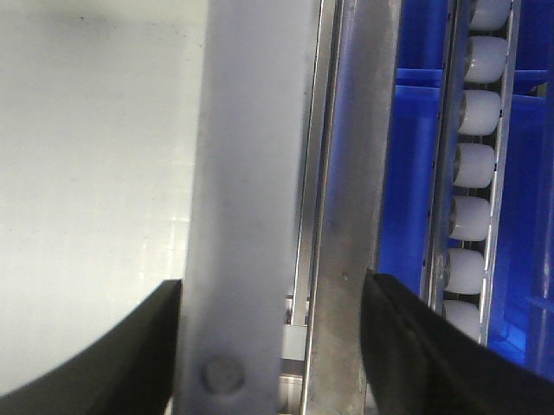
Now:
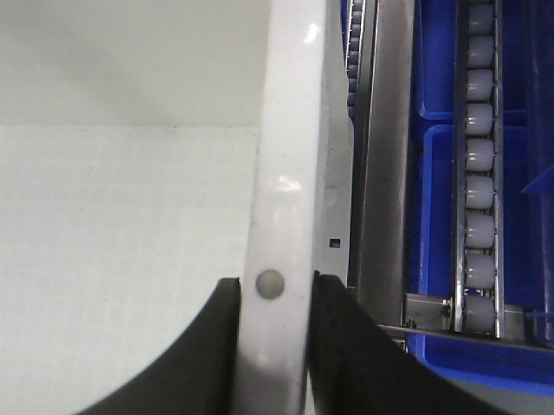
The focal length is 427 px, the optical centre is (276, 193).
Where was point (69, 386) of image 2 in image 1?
[16, 353]
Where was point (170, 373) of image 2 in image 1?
on the gripper
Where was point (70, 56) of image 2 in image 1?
out of view
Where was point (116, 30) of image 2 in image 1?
out of view
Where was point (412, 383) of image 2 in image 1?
on the gripper
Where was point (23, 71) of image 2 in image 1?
out of view
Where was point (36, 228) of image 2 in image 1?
out of view
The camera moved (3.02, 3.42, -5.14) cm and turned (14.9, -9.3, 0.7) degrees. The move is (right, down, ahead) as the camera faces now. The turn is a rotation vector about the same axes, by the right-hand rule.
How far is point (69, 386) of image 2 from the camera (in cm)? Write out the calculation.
Same point in image 1: (16, 353)
Lens distortion: small
Corrected for the turn = (16, 353) rotated by (-14.9, 9.3, -0.7) degrees = (78, 478)
Disparity in y = 478 - 386 = 92 px
Pixels from centre = 478 - 193 = 285 px
Depth = (focal length · move down - pixels from centre · move ahead) / disparity = (427 · 3.42 - 285 · (-5.14)) / 92 = (1460.34 - (-1464.9)) / 92 = 2925.24 / 92 = 31.8 cm
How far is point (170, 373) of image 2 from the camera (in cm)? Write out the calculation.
Same point in image 1: it moves with the camera, so can't triangulate
Estimated depth ≈ 7.0 cm
